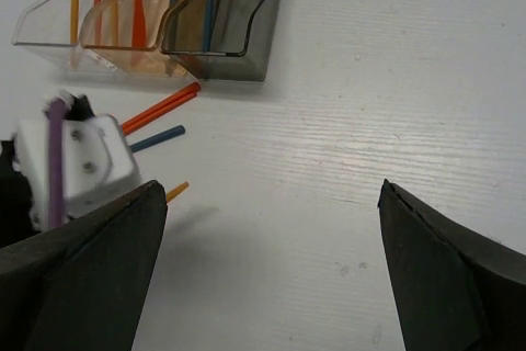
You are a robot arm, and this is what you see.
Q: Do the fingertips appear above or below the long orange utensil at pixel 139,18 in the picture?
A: below
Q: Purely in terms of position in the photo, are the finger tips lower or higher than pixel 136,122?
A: lower
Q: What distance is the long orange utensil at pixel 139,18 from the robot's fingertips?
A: 346 mm
